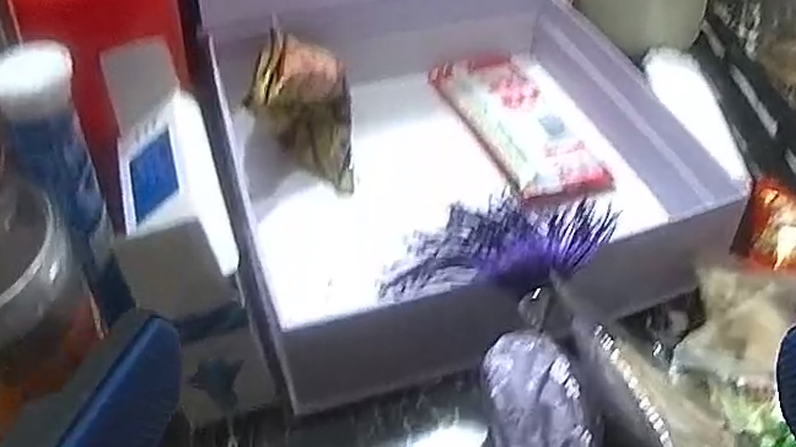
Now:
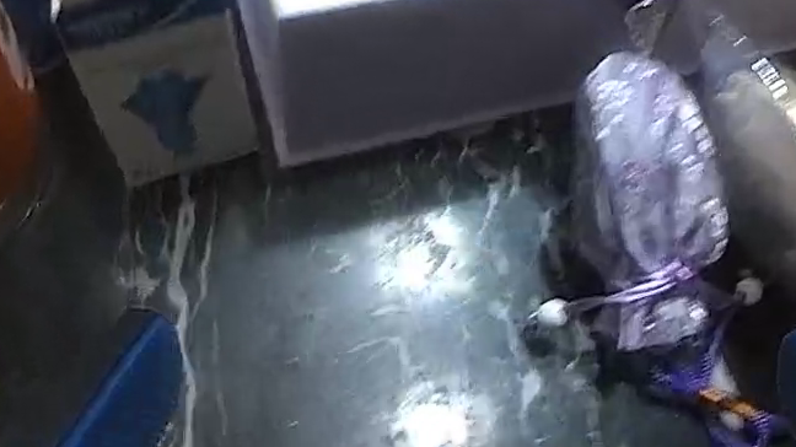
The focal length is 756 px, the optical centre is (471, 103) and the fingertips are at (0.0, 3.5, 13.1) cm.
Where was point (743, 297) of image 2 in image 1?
out of view
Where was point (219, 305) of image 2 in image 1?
out of view
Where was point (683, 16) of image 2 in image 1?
[560, 301]
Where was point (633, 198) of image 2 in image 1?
[517, 430]
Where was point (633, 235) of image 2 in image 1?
out of view
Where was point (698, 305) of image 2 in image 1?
out of view
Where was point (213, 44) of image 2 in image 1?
[244, 344]
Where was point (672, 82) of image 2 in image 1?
[547, 351]
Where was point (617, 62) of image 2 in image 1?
[507, 341]
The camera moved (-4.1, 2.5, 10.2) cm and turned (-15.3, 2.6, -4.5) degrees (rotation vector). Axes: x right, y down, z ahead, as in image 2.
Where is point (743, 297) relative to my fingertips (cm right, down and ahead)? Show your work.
Same point in image 1: out of view, so can't triangulate
Depth ≈ 19.7 cm
Right of the camera ≈ 7.6 cm
Down from the camera ≈ 5.5 cm
Offset = (right, down, depth) − fingertips = (7.6, 5.5, 19.7) − (0.0, 3.5, 13.1) = (7.6, 2.0, 6.6) cm
Between the fingers? no
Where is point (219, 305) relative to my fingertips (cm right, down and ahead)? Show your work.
Same point in image 1: out of view, so can't triangulate
Depth ≈ 18.3 cm
Right of the camera ≈ -6.5 cm
Down from the camera ≈ 5.2 cm
Offset = (right, down, depth) − fingertips = (-6.5, 5.2, 18.3) − (0.0, 3.5, 13.1) = (-6.5, 1.7, 5.2) cm
Between the fingers? no
